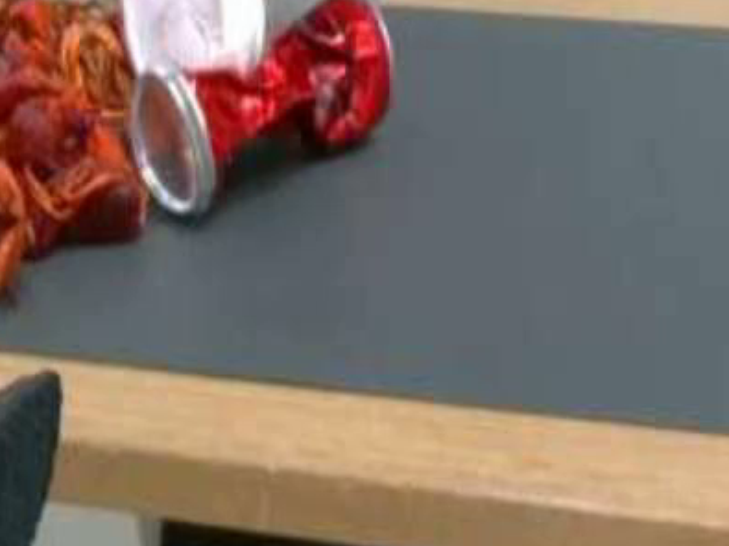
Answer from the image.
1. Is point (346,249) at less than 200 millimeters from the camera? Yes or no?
no
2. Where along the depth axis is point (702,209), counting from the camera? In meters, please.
0.383 meters
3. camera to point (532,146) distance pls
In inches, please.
17.3 inches
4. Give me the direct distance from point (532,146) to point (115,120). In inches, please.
7.8 inches
